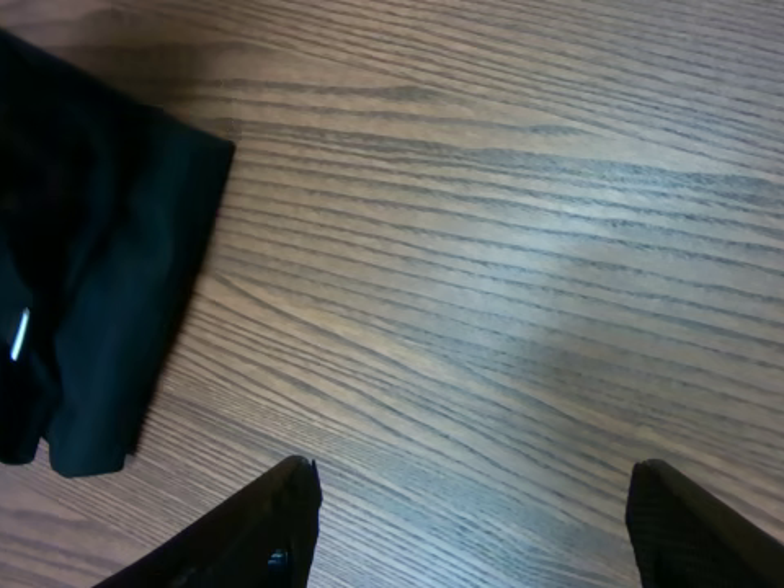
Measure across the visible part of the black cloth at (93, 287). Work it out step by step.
True size: about 20.3 cm
Edges: (93, 80), (93, 472)
Size in pixels = 472 - 80 = 392 px
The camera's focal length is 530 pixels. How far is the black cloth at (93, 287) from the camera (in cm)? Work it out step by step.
Depth = focal length * true size / size in pixels = 530 * 20.3 / 392 = 27.4 cm
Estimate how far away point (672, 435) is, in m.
0.24
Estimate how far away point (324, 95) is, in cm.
26.5
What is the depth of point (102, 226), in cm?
26.1
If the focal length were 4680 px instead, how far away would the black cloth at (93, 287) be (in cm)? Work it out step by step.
Depth = focal length * true size / size in pixels = 4680 * 20.3 / 392 = 242.4 cm
